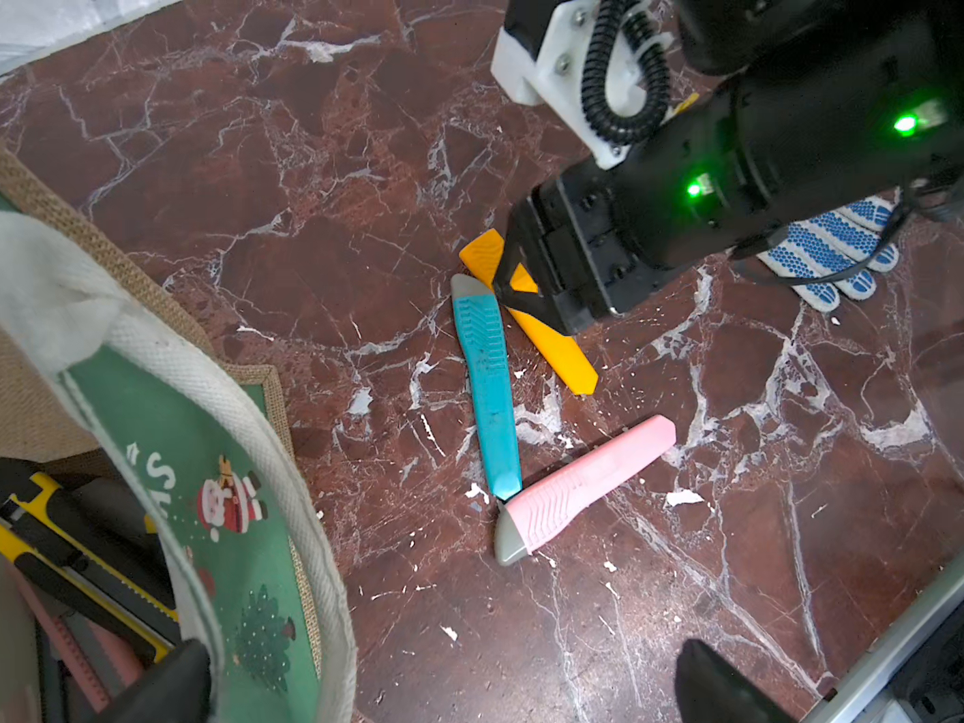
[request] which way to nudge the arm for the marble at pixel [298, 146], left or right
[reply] Left
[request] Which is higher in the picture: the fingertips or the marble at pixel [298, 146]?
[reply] The marble at pixel [298, 146]
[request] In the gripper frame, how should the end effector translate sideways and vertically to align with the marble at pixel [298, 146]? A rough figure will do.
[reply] 12 cm to the left, 10 cm up
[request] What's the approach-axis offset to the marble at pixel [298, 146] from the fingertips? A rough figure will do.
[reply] 36 cm
